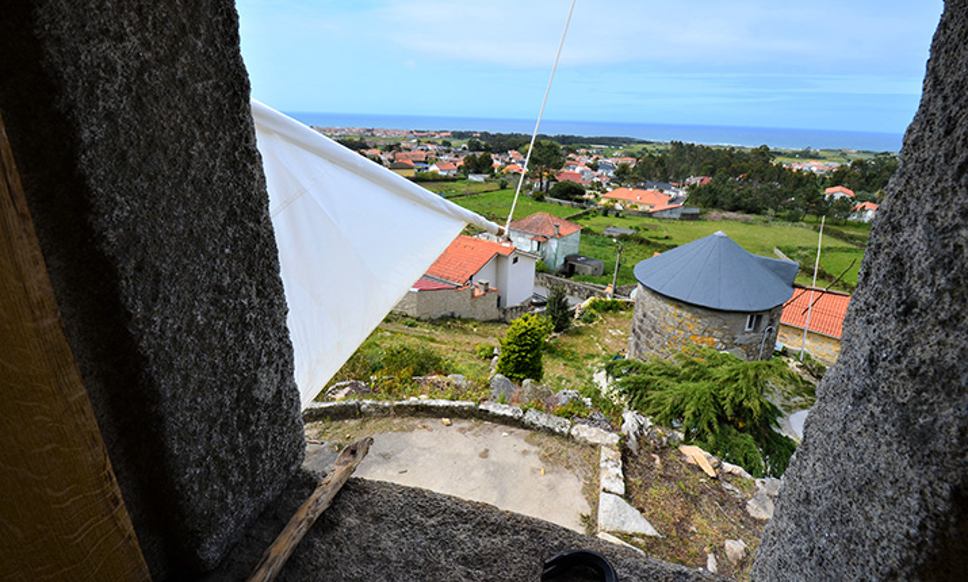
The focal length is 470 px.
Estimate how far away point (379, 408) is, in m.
5.504
